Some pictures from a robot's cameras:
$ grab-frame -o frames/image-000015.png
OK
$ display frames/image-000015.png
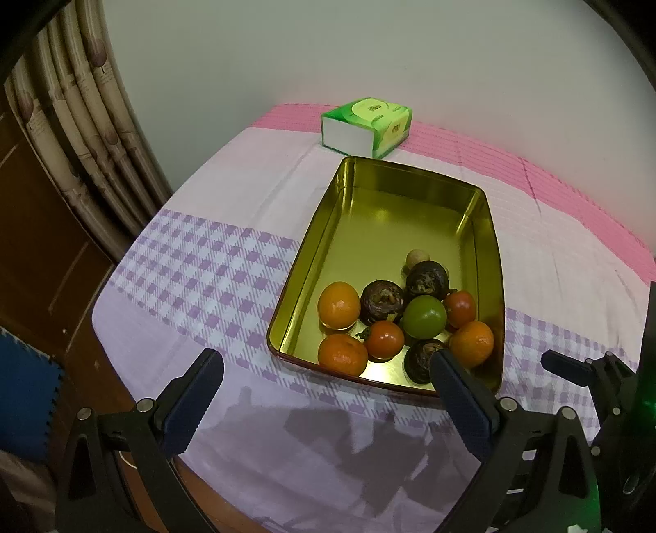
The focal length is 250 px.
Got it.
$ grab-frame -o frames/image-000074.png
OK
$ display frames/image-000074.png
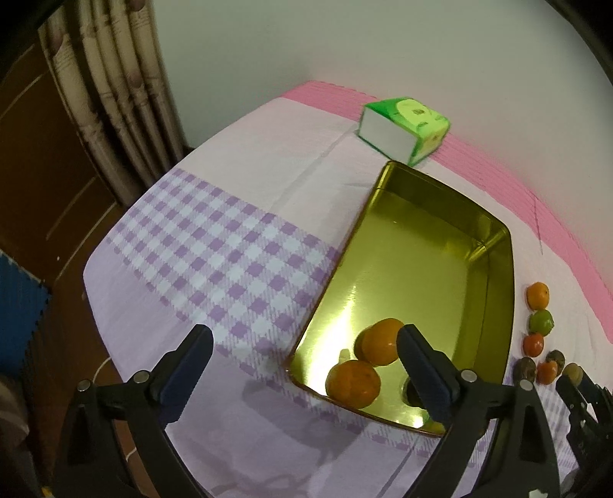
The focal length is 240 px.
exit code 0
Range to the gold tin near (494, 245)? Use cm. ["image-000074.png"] 22.5 cm.
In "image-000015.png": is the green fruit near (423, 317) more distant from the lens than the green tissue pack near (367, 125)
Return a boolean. False
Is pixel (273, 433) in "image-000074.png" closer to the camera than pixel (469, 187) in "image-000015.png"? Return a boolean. True
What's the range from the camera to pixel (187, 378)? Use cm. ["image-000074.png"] 7.7 cm.
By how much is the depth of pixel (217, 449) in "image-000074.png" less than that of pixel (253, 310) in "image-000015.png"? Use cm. 8.9 cm.
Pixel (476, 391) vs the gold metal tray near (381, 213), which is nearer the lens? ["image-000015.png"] Pixel (476, 391).
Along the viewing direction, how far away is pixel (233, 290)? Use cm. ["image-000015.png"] 24.1 cm.
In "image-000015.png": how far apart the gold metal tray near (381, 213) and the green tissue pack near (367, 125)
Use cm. 13.4 cm.
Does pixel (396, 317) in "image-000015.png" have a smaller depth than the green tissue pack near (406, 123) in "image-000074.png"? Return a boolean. True
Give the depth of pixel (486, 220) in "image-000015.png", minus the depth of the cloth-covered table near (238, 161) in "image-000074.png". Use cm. -5.3 cm.
